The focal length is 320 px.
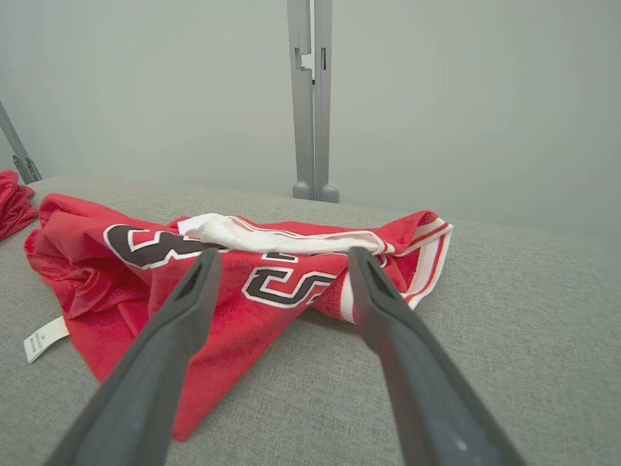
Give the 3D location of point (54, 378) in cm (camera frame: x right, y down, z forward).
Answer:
(-17.3, 10.0, 19.5)

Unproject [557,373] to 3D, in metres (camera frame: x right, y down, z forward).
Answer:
(0.148, 0.085, 0.206)

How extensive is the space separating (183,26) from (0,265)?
543 millimetres

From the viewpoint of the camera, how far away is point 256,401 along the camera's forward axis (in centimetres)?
18.7

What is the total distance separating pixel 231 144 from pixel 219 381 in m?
0.624

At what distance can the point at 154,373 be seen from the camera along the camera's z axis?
6.2 cm

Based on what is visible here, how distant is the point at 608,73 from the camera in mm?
468

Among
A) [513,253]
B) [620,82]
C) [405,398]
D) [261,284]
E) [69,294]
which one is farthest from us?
[620,82]

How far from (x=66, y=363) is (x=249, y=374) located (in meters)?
0.132

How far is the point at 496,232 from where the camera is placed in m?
0.350

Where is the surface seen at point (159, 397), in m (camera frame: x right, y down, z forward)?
(-0.030, 0.033, 0.060)

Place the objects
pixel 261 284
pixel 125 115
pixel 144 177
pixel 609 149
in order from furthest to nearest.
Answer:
pixel 144 177
pixel 125 115
pixel 609 149
pixel 261 284

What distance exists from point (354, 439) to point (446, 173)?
1.774ft

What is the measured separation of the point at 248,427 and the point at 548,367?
185mm

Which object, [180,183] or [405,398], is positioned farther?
[180,183]

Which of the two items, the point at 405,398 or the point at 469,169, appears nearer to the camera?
the point at 405,398

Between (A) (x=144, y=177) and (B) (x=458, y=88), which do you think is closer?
(B) (x=458, y=88)

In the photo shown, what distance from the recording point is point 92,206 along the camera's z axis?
0.274 m

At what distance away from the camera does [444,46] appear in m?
0.507

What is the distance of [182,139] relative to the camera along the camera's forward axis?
2.452ft

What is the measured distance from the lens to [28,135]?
910mm

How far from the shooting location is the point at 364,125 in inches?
23.99

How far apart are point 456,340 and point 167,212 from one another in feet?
1.059
